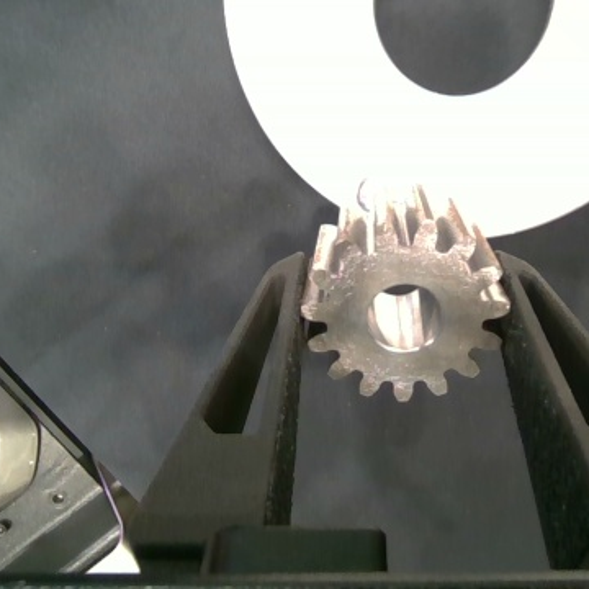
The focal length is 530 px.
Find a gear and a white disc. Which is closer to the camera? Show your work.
Gear: pixel (414, 313), depth: about 11.8 cm
White disc: pixel (521, 148), depth: about 15.9 cm
Compare the depths: 11.8 < 15.9
Closer to the camera: gear
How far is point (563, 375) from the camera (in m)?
0.09
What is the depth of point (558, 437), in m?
0.08
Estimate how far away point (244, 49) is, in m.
0.16
